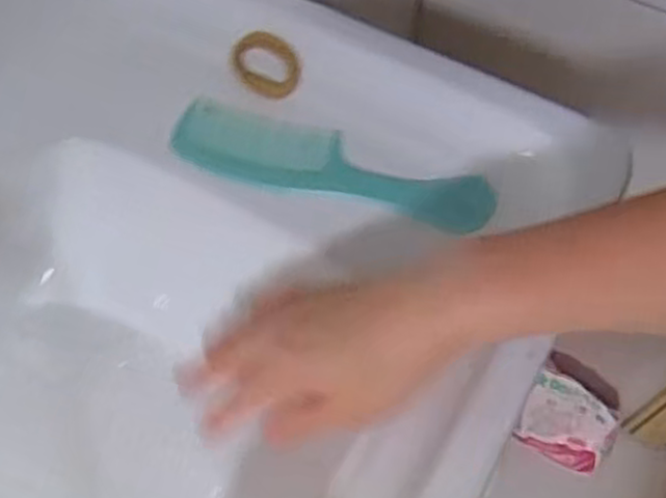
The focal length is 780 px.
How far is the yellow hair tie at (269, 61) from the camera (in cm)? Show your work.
Edges: (229, 64), (301, 64)
Actual span ≈ 5.2 cm
Span in pixels = 301 − 229 = 72 px
Depth = focal length × actual span / span in pixels = 780 × 5.2 / 72 = 56.3 cm
